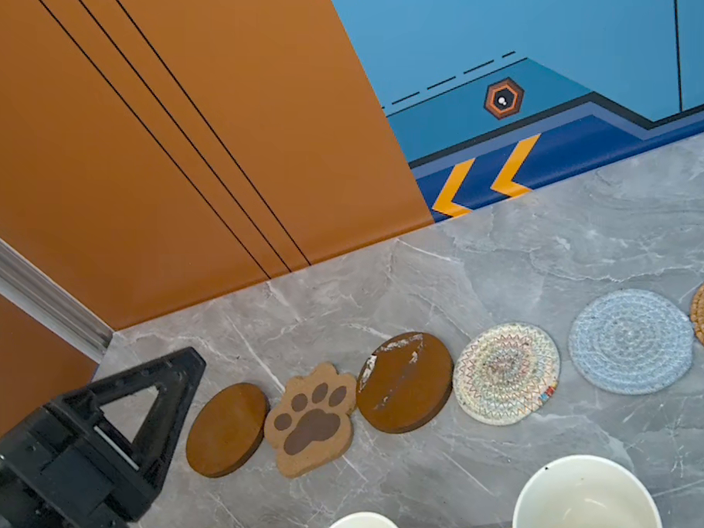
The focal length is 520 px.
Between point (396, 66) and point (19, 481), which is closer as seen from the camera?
point (19, 481)

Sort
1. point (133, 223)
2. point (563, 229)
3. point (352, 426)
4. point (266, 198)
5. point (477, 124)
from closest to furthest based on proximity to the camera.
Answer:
point (352, 426)
point (563, 229)
point (477, 124)
point (266, 198)
point (133, 223)

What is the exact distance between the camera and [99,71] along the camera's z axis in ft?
2.117

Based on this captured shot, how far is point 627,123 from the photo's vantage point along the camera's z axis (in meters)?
0.598

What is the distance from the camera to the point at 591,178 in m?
0.604

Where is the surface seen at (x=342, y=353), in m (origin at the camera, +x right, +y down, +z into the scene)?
(-0.008, 0.101, 0.618)

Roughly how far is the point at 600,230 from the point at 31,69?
658mm

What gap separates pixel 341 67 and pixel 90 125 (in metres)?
0.320

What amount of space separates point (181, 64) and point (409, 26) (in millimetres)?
257

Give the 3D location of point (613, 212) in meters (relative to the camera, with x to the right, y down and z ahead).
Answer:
(0.292, -0.053, 0.551)

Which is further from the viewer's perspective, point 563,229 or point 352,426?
point 563,229

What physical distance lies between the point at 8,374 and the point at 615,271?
0.826 metres

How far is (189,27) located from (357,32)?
0.177 m

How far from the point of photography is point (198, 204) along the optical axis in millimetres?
753

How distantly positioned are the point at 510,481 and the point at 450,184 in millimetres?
378

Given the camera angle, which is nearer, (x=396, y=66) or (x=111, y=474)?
(x=111, y=474)

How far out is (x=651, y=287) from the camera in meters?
0.467

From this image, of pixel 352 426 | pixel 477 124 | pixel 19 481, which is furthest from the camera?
pixel 477 124

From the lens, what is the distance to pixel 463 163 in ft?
2.168

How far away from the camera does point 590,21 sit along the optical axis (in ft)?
1.756

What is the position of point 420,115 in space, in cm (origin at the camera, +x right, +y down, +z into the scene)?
(8.5, -16.3, 62.8)

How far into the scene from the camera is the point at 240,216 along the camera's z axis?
758 mm

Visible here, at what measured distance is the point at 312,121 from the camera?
0.650 meters
